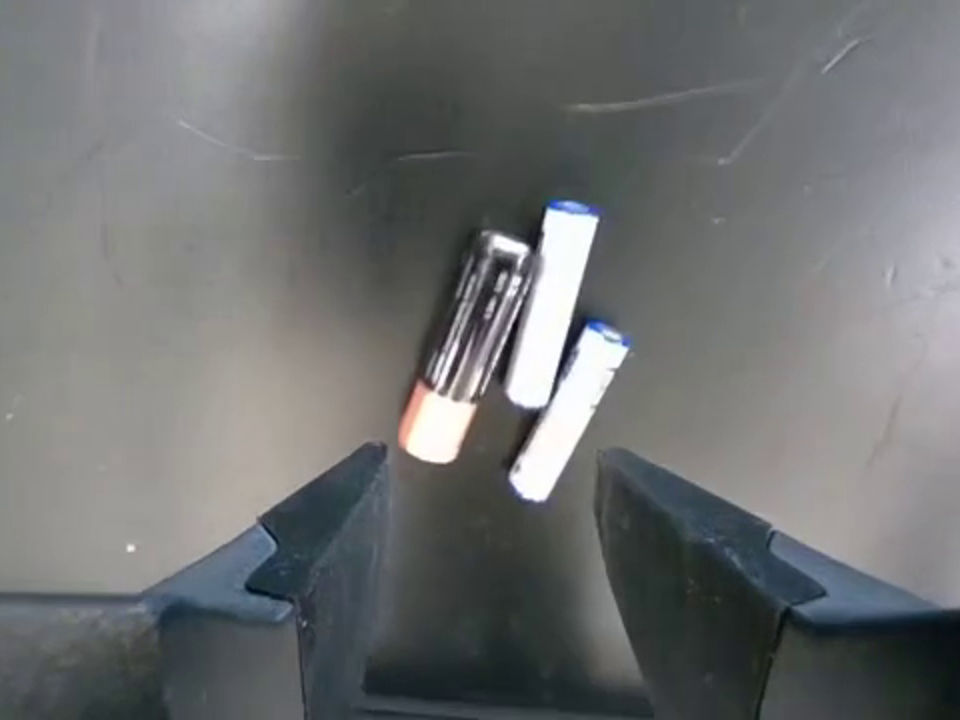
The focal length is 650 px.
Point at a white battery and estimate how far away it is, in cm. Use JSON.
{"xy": [601, 351], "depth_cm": 13.5}
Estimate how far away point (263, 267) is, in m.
0.14
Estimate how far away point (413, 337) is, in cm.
14.5
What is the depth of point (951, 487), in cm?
17.9
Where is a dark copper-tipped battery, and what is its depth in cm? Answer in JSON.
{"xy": [499, 269], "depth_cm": 12.9}
